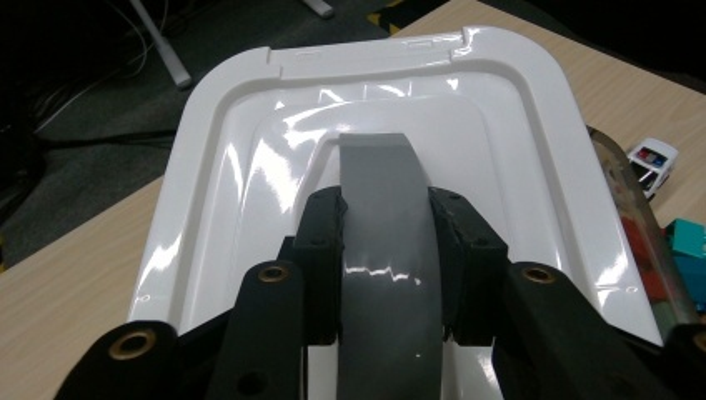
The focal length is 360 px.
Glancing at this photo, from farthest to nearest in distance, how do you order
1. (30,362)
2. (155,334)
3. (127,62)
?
(127,62)
(30,362)
(155,334)

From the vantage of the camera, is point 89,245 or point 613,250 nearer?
point 613,250

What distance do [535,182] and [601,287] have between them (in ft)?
0.176

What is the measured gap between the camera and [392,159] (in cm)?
12.7

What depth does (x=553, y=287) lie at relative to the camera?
70mm

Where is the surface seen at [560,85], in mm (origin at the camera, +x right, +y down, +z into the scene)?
(95, -53, 165)

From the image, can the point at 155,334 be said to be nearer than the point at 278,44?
Yes

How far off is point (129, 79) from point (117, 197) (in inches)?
28.55

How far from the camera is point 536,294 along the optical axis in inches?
2.68

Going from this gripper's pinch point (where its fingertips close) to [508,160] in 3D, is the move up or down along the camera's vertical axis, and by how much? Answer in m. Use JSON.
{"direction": "up", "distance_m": 0.025}

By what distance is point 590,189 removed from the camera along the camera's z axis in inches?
5.24

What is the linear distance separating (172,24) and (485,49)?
219.5 cm

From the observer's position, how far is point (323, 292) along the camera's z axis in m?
0.080

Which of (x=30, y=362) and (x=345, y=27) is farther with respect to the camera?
(x=345, y=27)

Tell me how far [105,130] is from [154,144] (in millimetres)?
285

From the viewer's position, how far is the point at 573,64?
453 mm

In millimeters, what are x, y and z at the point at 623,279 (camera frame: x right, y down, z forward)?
(82, 24, 109)

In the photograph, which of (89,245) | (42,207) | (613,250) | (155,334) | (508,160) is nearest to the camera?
(155,334)

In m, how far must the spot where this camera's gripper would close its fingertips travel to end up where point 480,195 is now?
0.057

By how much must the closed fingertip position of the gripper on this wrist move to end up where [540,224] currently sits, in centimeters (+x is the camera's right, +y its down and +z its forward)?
(6.2, 0.2, 2.4)

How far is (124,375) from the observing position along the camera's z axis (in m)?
0.053

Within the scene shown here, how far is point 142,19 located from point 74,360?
186.4 cm

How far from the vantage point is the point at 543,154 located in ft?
0.502

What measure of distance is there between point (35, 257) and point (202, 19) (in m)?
1.882

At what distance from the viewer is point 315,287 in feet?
0.263

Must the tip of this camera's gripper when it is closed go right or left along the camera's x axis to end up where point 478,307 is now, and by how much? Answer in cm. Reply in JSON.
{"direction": "right", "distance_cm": 1.8}

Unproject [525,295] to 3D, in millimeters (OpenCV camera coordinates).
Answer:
(32, 18, 68)
